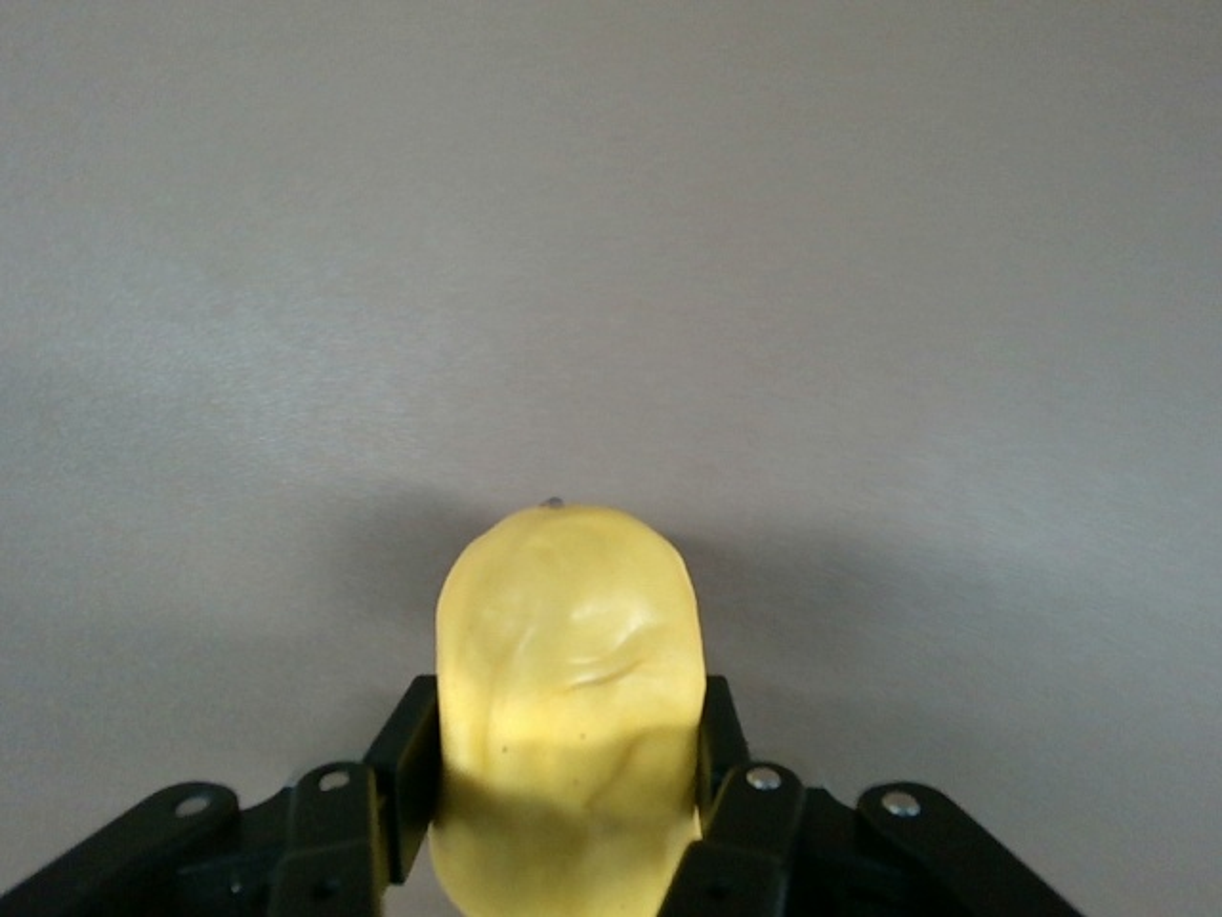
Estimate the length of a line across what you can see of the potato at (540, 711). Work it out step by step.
Physical size ≈ 4.9 cm
Endpoints: (440, 710), (701, 714)
Size in pixels = √((701 − 440)² + (714 − 710)²) = 261 px
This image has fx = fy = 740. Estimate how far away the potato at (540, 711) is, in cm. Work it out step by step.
Distance from the camera = focal length × physical size / size in pixels = 740 × 4.9 / 261 = 13.9 cm
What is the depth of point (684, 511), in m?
0.201
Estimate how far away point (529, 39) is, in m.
0.204
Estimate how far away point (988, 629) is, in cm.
20.8
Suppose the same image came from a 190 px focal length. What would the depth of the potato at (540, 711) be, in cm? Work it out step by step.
Distance from the camera = focal length × physical size / size in pixels = 190 × 4.9 / 261 = 3.6 cm
